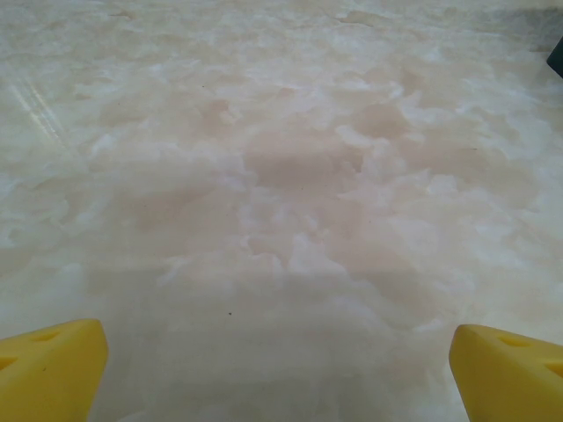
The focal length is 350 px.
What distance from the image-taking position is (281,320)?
15.0 centimetres

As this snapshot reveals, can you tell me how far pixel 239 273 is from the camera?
0.536ft

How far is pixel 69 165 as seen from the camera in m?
0.204

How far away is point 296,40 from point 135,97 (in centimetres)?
14.1

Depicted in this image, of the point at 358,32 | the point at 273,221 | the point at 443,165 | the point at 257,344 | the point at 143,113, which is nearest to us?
the point at 257,344

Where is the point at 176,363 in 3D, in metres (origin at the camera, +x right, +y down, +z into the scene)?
(-0.040, 0.061, 0.140)

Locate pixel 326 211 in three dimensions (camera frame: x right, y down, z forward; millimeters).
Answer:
(27, -1, 185)

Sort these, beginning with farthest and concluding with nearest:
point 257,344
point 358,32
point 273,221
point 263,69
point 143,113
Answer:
point 358,32 → point 263,69 → point 143,113 → point 273,221 → point 257,344

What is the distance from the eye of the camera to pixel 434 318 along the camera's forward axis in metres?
0.151

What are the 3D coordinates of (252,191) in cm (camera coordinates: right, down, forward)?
(-1.3, -1.3, 19.3)

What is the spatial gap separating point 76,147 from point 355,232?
17.6 centimetres

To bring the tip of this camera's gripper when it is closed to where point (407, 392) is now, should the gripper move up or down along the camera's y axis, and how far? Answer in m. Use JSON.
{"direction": "down", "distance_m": 0.035}

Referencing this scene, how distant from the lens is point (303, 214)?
18.3 centimetres

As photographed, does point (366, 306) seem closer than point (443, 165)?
Yes

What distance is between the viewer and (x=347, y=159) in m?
0.207

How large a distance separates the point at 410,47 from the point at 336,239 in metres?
0.202

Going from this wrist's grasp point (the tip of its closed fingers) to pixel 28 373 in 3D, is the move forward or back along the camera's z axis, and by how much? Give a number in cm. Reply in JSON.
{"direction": "back", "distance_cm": 2.7}

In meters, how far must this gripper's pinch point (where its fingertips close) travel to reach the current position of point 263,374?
0.053

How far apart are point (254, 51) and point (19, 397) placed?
273 millimetres

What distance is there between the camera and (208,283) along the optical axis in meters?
0.160

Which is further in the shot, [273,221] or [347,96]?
[347,96]

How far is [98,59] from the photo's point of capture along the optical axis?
0.273 m

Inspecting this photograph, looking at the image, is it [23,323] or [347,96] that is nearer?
[23,323]

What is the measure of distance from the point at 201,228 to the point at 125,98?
129mm

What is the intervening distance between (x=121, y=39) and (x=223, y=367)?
282 millimetres

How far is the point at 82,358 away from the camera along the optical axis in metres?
0.084

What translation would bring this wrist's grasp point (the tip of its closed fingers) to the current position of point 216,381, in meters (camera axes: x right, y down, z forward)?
(-0.024, 0.032, 0.042)
